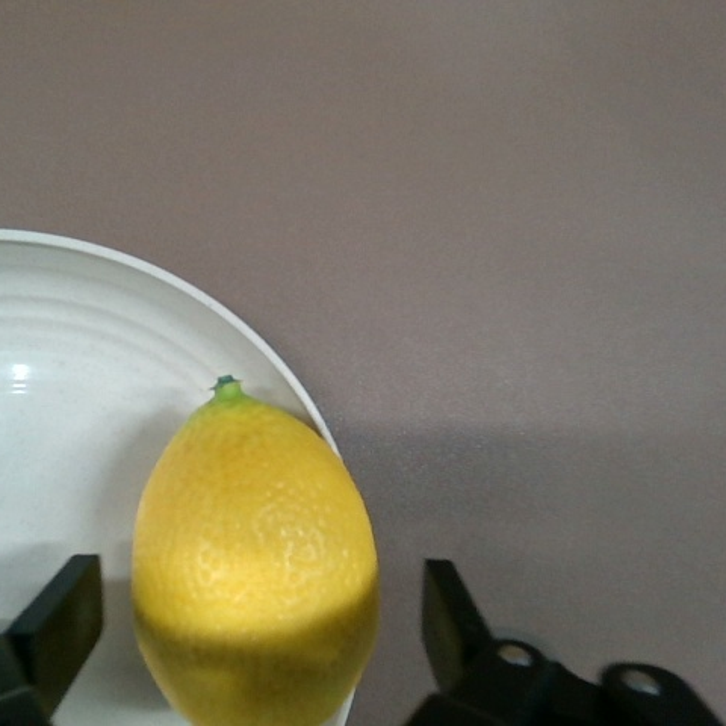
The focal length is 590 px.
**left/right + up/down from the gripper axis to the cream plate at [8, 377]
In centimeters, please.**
Move 7.2 cm to the left and 6.0 cm up.

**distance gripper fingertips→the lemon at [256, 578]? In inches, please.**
About 1.8 in straight-line.

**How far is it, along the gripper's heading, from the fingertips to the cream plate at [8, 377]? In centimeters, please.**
0.6 cm along the approach axis.

